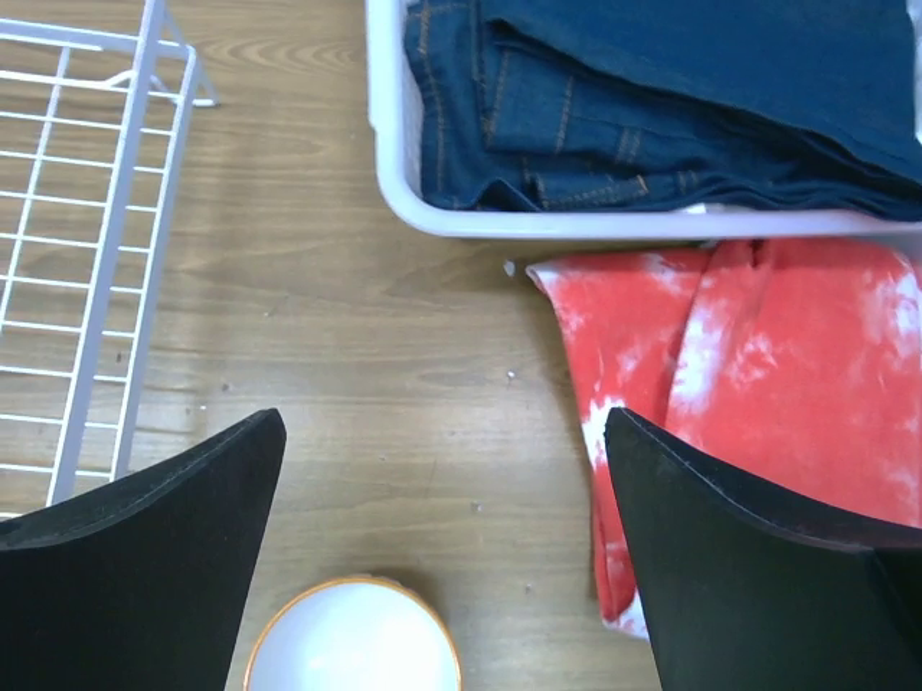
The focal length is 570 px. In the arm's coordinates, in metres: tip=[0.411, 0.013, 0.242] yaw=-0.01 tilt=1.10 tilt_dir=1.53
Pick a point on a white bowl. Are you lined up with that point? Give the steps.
White bowl: at (360, 632)
Spot straight below the gripper: (434, 457)
Error right in the picture ≈ -0.044 m
Error up in the picture ≈ -0.103 m
Picture right, in the arm's axes = (cos(yaw), sin(yaw)) = (cos(-0.01), sin(-0.01)) = (1.000, -0.010)
Picture up, in the arm's axes = (-sin(yaw), cos(yaw)) = (0.010, 1.000)
Move = error right * picture right + error up * picture up = -0.044 * (1.000, -0.010) + (-0.103) * (0.010, 1.000) = (-0.045, -0.103) m
New position = tip + move = (0.411, 0.013) + (-0.045, -0.103) = (0.366, -0.090) m
Length of the move = sqrt((-0.045)^2 + (-0.103)^2) = 0.112 m
Lined up (within 0.02 m)? 0.112 >= 0.02, so no
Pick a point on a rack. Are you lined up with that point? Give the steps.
Rack: at (94, 125)
Spot straight below the gripper: (434, 457)
Error right in the picture ≈ -0.241 m
Error up in the picture ≈ 0.230 m
Picture right, in the arm's axes = (cos(yaw), sin(yaw)) = (cos(-0.01), sin(-0.01)) = (1.000, -0.010)
Picture up, in the arm's axes = (-sin(yaw), cos(yaw)) = (0.010, 1.000)
Move = error right * picture right + error up * picture up = -0.241 * (1.000, -0.010) + 0.230 * (0.010, 1.000) = (-0.239, 0.232) m
New position = tip + move = (0.411, 0.013) + (-0.239, 0.232) = (0.172, 0.245) m
Length of the move = sqrt((-0.239)^2 + 0.232^2) = 0.333 m
Lined up (within 0.02 m)? 0.333 >= 0.02, so no
